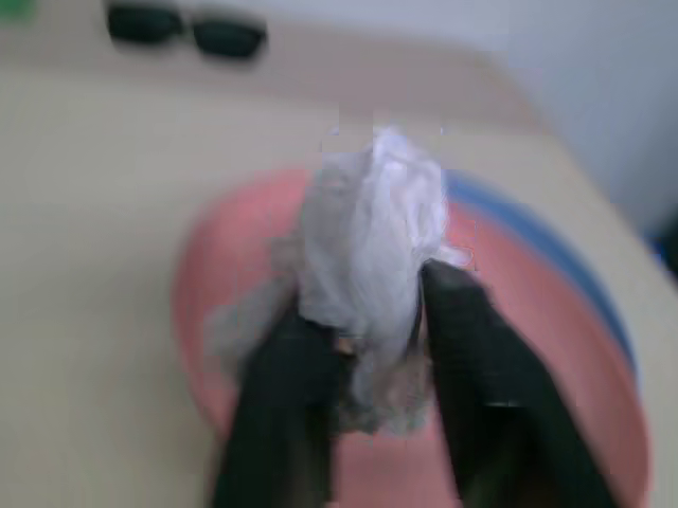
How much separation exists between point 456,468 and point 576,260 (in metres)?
0.22

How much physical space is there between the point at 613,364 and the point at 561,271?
69 millimetres

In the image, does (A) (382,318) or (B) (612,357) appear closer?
(A) (382,318)

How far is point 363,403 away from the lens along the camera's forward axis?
0.261ft

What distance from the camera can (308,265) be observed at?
76 millimetres

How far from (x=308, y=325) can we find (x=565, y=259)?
0.24 meters

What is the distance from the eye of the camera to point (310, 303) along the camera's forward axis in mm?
72

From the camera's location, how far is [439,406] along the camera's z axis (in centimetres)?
7.2

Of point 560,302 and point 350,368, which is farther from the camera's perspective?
point 560,302

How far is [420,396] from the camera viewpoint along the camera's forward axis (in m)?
0.08

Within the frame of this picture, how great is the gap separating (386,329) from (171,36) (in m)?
0.43

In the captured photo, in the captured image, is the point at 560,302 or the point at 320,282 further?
the point at 560,302

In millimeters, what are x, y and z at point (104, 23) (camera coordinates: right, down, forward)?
(-241, -239, 424)

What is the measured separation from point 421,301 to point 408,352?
10mm

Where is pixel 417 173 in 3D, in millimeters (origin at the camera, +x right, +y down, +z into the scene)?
(18, -18, 92)

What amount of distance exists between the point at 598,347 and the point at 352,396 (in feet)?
0.61

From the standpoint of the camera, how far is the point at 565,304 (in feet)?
0.76

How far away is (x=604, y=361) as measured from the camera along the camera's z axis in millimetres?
203

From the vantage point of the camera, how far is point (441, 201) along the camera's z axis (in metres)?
0.10

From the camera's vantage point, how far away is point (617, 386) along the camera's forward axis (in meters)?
0.19

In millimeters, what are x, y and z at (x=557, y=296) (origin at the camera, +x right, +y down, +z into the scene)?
(127, 24, 237)
